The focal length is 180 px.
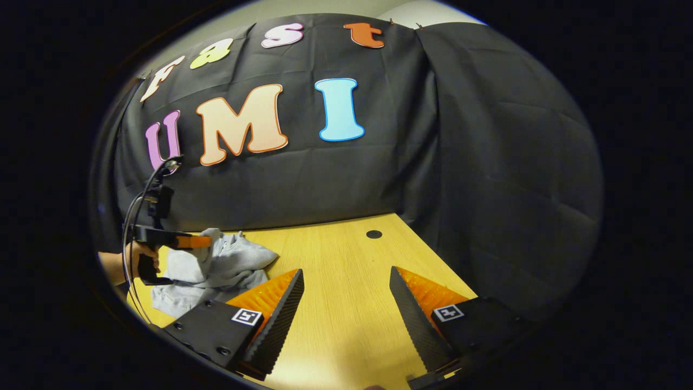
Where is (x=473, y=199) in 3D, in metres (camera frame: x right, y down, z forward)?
(0.509, 0.001, 0.571)

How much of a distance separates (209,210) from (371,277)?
700 mm

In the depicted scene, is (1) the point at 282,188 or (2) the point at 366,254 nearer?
(2) the point at 366,254

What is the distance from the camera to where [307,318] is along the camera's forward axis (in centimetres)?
27.6

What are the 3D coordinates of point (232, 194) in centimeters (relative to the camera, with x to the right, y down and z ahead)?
(-45.9, -2.1, 58.4)

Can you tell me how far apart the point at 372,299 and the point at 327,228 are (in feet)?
1.220

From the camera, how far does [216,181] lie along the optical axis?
0.549 metres

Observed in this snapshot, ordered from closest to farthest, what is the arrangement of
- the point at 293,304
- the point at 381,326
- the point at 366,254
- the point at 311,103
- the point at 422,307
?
the point at 422,307
the point at 293,304
the point at 381,326
the point at 366,254
the point at 311,103

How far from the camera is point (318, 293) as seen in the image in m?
0.350

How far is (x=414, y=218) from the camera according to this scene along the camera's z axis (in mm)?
740

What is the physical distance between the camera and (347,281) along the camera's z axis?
1.263 feet

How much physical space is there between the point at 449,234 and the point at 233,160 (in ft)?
3.290

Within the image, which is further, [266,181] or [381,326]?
[266,181]

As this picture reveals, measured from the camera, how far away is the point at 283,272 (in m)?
0.421

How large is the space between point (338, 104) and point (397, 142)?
28.1 cm

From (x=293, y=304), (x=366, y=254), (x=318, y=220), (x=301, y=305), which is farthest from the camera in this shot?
(x=318, y=220)

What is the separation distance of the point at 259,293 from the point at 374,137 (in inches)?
25.57

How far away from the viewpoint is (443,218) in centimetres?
73.7

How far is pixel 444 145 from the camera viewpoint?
0.649 m

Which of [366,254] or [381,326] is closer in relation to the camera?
[381,326]

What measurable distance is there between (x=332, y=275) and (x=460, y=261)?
642 millimetres

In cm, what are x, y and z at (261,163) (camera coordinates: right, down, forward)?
(-32.0, -15.2, 57.6)

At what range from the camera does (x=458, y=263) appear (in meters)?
0.667
